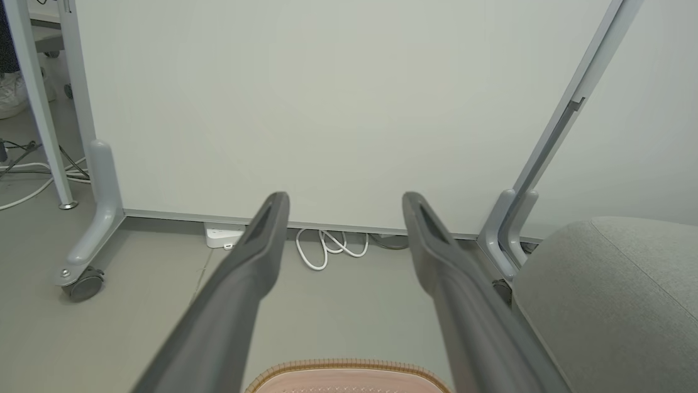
is the camera less than 27 cm away from pixel (292, 94) Answer: nope
Tell me how far into the scene pixel (21, 334) sits, measured from the camera. Answer in cm. Round it. Answer: roughly 51 cm
What's the z-distance of pixel (446, 149) from the camera in cm? Round it. Answer: roughly 71 cm
closer one? pixel (547, 230) / pixel (60, 296) Answer: pixel (60, 296)
Say the depth of pixel (100, 211). Answer in cm. Round it. Answer: roughly 66 cm
does pixel (383, 62) sit further than 40 cm away from the lens Answer: yep
